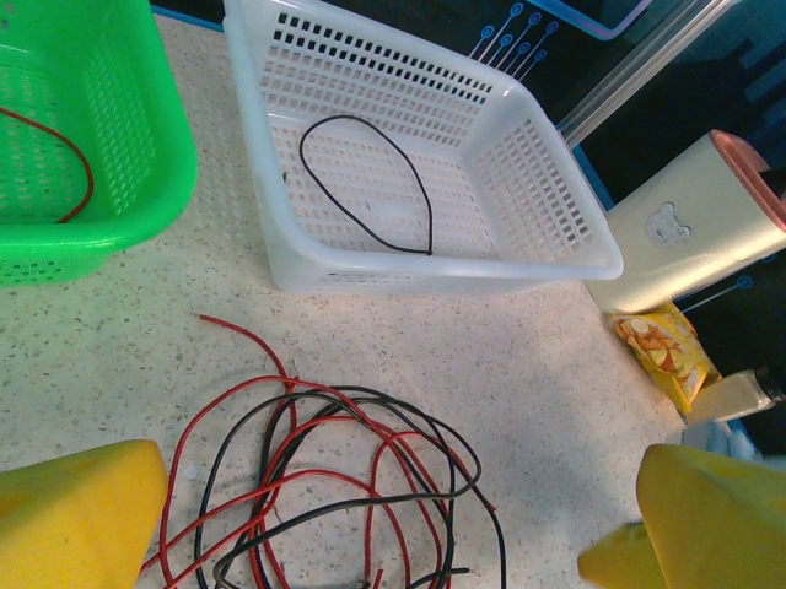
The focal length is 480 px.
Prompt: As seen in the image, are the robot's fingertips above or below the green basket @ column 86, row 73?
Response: below

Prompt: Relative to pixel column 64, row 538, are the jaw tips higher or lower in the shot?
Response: higher

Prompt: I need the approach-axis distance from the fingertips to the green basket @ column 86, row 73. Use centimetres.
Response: 30.4 cm

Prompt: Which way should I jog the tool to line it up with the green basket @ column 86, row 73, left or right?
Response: left

